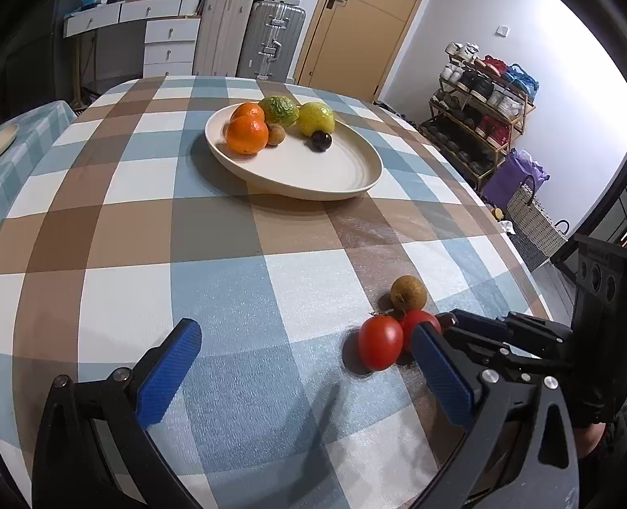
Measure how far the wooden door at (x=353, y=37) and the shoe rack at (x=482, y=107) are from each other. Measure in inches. Roughly 51.0 in.
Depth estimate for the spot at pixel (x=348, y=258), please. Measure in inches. Roughly 7.6 in.
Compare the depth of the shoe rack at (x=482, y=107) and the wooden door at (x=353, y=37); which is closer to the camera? The shoe rack.
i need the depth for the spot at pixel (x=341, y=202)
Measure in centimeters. Roughly 23.4 cm.
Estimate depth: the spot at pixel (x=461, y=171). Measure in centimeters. Roughly 140.0 cm.
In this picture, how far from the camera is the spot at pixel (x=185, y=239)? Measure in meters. Roughly 0.157 m.
